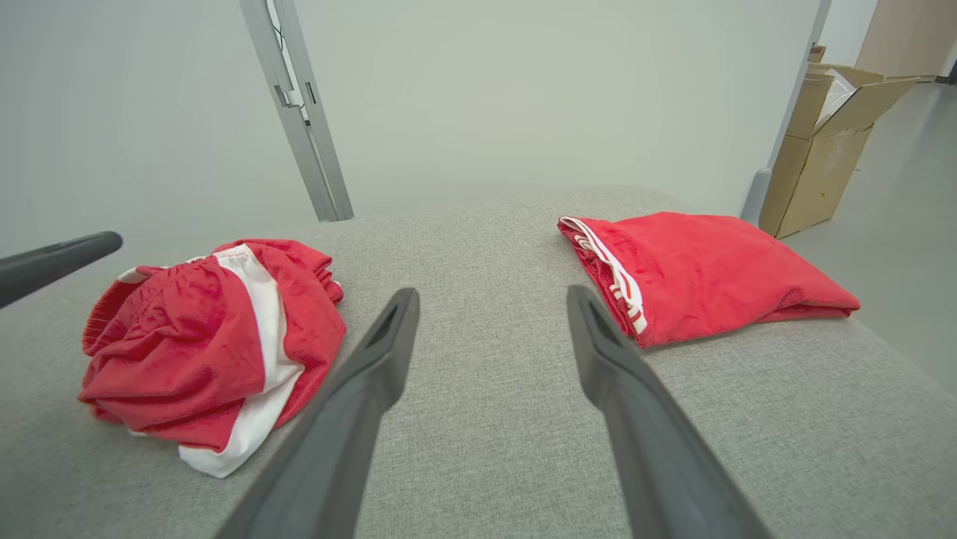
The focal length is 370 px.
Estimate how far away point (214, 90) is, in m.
0.62
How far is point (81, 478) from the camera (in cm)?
20.7
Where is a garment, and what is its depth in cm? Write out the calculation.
Position in the image: (194, 329)
Endpoints: (160, 438), (263, 239)
Apparent size = √((263 - 160)² + (438 - 239)²) = 224 px
Real size ≈ 13.4 cm
Depth = focal length × real size / apparent size = 370 × 13.4 / 224 = 22.1 cm
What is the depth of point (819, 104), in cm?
82.4
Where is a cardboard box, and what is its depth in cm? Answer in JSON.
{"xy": [829, 112], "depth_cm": 83.6}
